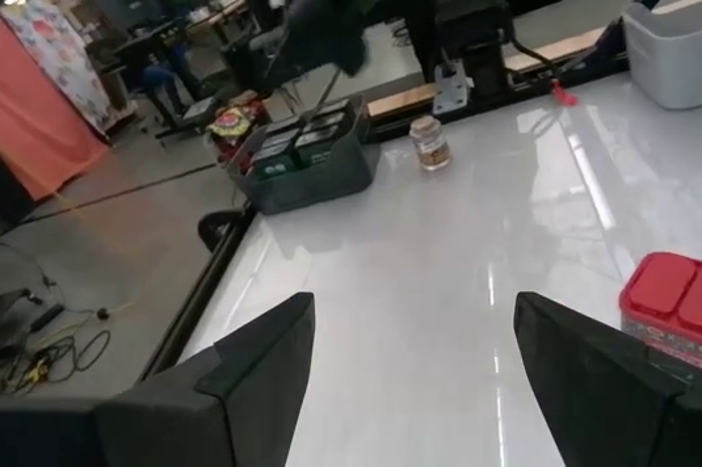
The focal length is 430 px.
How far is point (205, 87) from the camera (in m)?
4.54
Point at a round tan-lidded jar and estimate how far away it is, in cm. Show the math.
Pixel: (428, 134)
Edges: (421, 117), (439, 168)
Span in pixels = sqrt((439 - 421)**2 + (168 - 117)**2) = 54 px
Physical span ~ 6.7 cm
Depth = focal length * physical span / span in pixels = 430 * 6.7 / 54 = 53.4 cm
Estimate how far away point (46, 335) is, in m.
2.48
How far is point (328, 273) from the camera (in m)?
0.47
